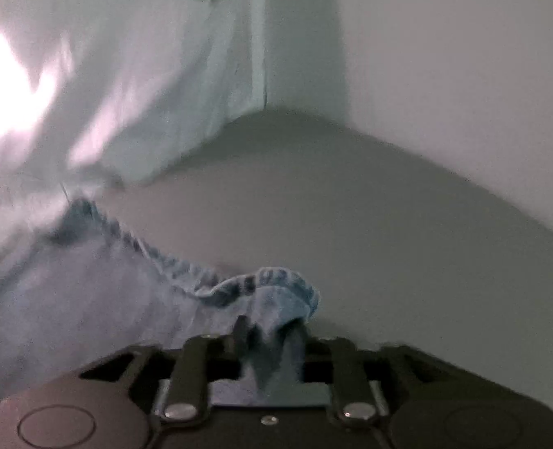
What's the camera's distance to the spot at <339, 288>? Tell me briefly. The camera is 18.1 cm from the spot at <339, 288>.
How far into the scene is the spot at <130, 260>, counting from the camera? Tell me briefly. Approximately 20.4 cm.
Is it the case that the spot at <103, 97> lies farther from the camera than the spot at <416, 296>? yes
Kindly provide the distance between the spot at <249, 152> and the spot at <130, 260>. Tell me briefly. Somewhere around 17.9 cm.
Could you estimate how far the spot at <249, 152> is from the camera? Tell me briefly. I'd say 32.6 cm.
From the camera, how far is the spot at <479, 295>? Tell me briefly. Roughly 17.0 cm.
